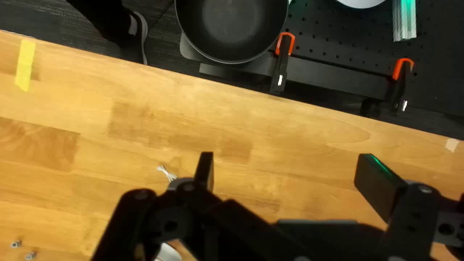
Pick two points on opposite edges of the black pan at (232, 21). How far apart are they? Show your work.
Actual size ≈ 19.0 cm
Opposite edges: (181, 32), (280, 32)
Size in pixels = 280 − 181 = 99 px
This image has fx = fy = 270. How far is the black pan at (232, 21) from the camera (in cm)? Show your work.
Depth = focal length × actual size / size in pixels = 270 × 19.0 / 99 = 51.8 cm
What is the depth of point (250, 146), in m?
0.52
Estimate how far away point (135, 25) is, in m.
1.25
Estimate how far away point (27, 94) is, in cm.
48.0
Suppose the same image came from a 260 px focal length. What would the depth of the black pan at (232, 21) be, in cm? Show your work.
Depth = focal length × actual size / size in pixels = 260 × 19.0 / 99 = 49.9 cm
